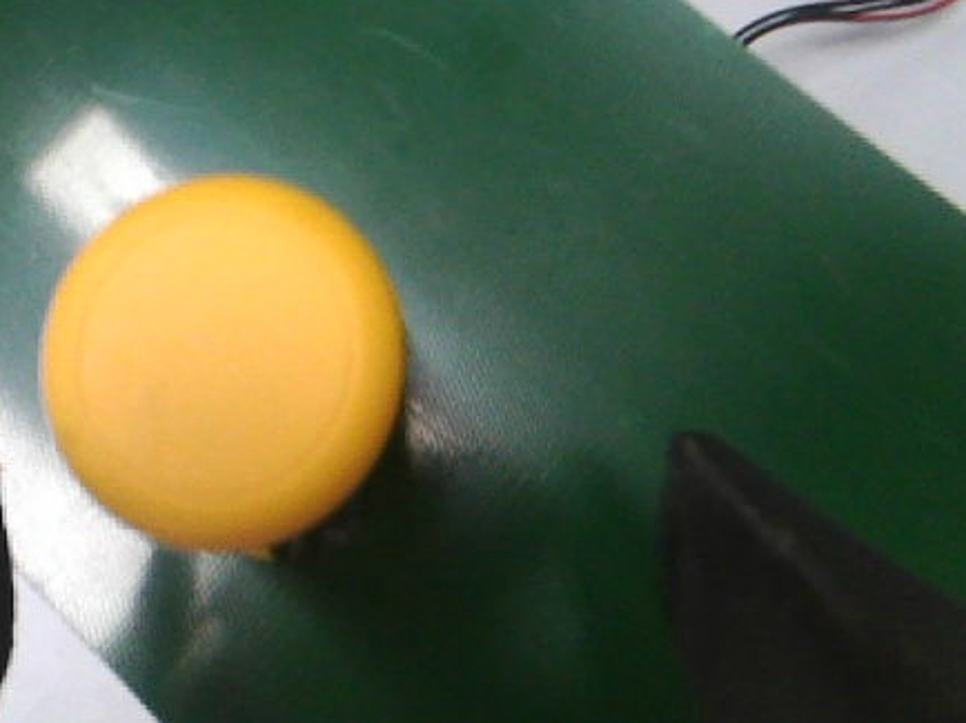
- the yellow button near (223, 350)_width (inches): 1.5
